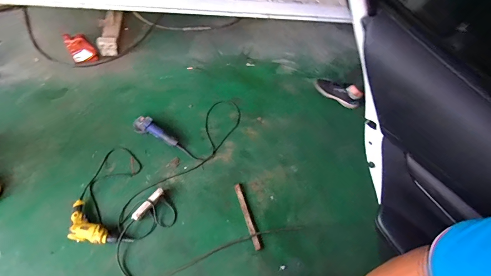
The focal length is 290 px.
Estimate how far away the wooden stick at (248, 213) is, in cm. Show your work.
Endpoints: (236, 183), (259, 250)
Real size ≈ 33.1 cm
Size in pixels = √((259 − 236)² + (250 − 183)²) = 71 px
Depth = focal length × real size / size in pixels = 290 × 33.1 / 71 = 135.2 cm
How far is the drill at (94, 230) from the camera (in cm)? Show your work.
Endpoints: (74, 202), (114, 243)
Real size ≈ 25.1 cm
Size in pixels = √((114 − 74)² + (243 − 202)²) = 57 px
Depth = focal length × real size / size in pixels = 290 × 25.1 / 57 = 127.7 cm
